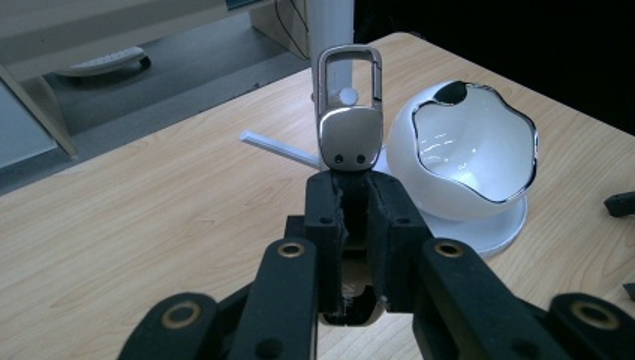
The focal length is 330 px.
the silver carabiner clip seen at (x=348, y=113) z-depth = 0.11 meters
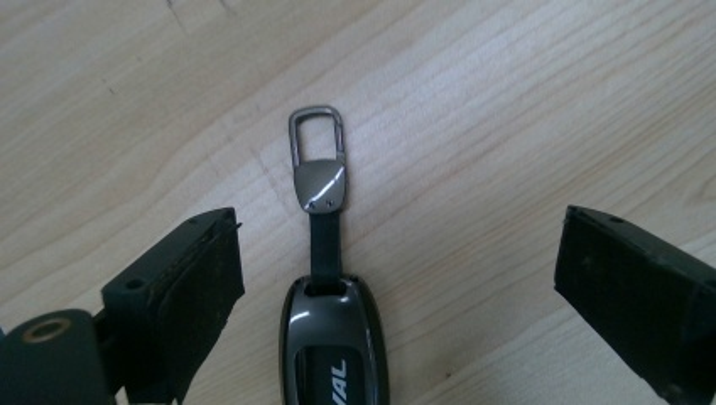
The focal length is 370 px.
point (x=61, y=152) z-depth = 0.16 meters
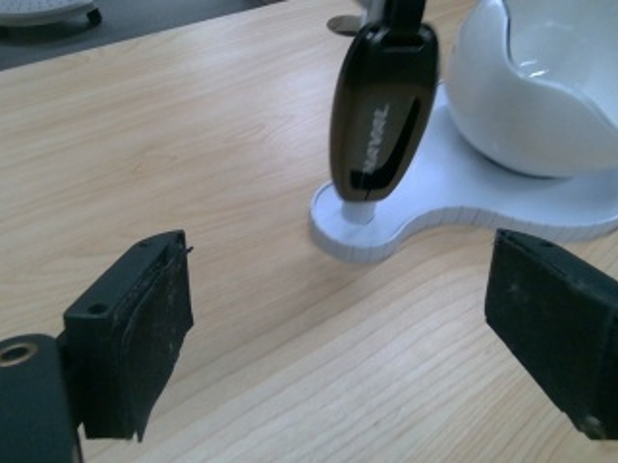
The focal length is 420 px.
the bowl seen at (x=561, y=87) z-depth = 0.21 meters
